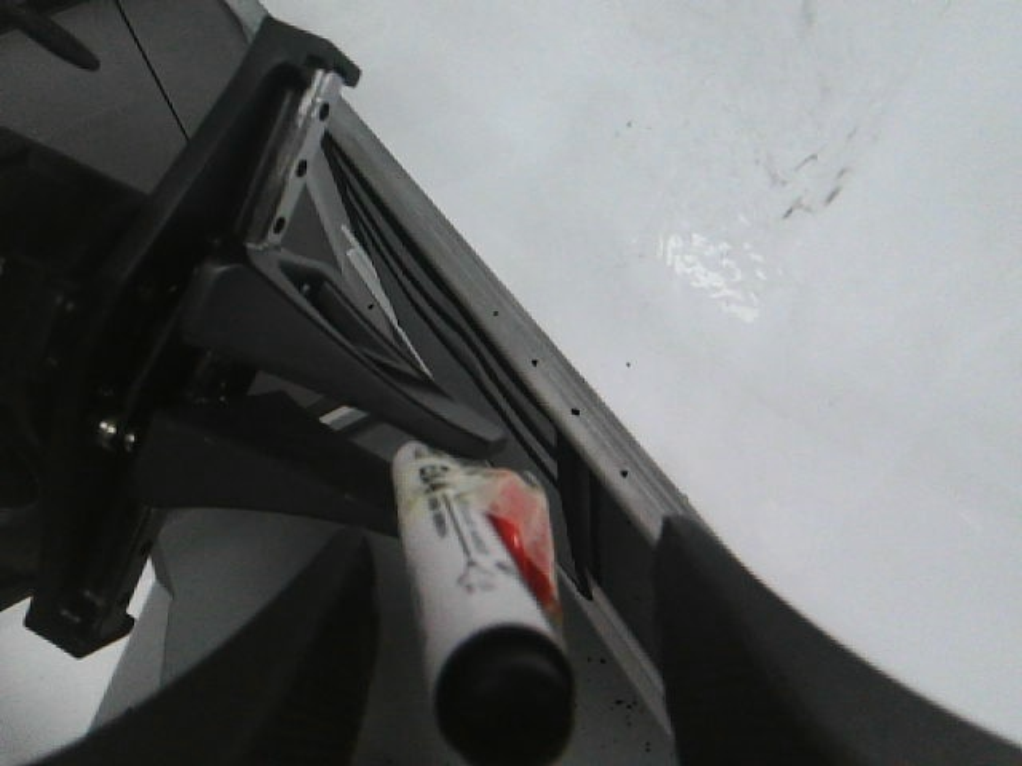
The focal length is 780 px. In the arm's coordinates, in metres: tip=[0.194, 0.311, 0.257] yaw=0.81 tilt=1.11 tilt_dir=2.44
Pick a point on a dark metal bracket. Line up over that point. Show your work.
Dark metal bracket: pixel (288, 321)
Where the gripper would land: (521, 578)
Error right in the image ≈ -0.048 m
Error up in the image ≈ 0.065 m
Image right, in the arm's axes = (cos(yaw), sin(yaw)) = (cos(0.81), sin(0.81)) = (0.689, 0.724)
Image up, in the arm's axes = (-sin(yaw), cos(yaw)) = (-0.724, 0.689)
Move = error right × image right + error up × image up = -0.048 × (0.689, 0.724) + 0.065 × (-0.724, 0.689) = (-0.080, 0.010) m
Target = tip + move = (0.194, 0.311) + (-0.080, 0.010) = (0.114, 0.321) m
Length of the move = √((-0.080)² + 0.010²) = 0.081 m
Lined up before moving (within 0.02 m)? 0.081 ≥ 0.02, so no
